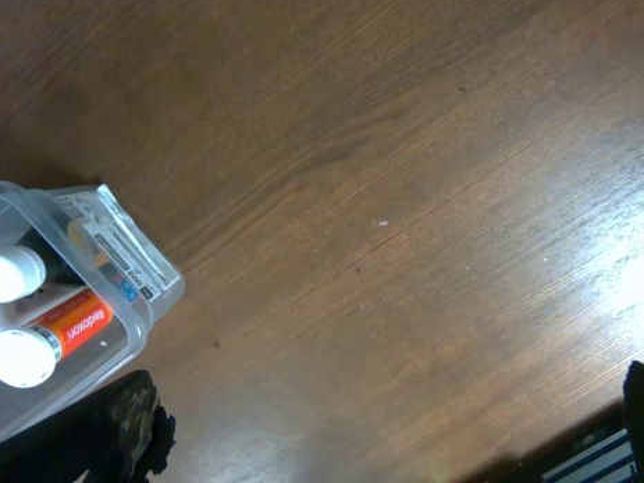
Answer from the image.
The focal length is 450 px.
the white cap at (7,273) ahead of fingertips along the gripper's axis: 0.15 m
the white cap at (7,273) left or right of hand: left
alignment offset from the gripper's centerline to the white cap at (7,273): left: 0.21 m; down: 0.06 m
